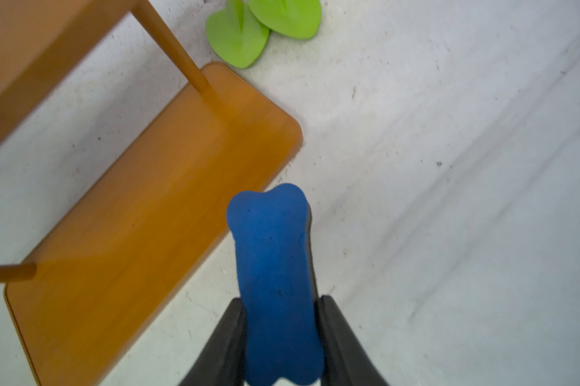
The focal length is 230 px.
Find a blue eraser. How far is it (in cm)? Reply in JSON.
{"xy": [276, 332], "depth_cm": 8.0}
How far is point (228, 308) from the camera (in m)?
0.085
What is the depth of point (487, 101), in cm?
18.3
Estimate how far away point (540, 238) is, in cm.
15.4
